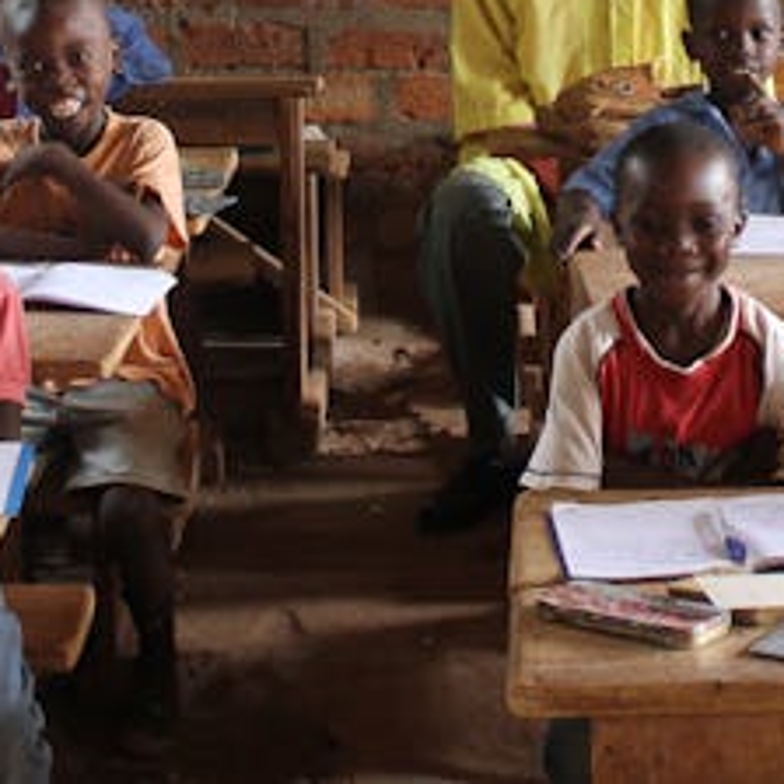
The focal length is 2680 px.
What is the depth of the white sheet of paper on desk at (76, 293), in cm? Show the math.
Edges: (0, 268), (175, 284)
Actual span ≈ 22.7 cm
Span in pixels = sqrt((175 - 0)^2 + (284 - 268)^2) = 176 px
Distance = focal length * actual span / span in pixels = 2680 * 22.7 / 176 = 345.7 cm
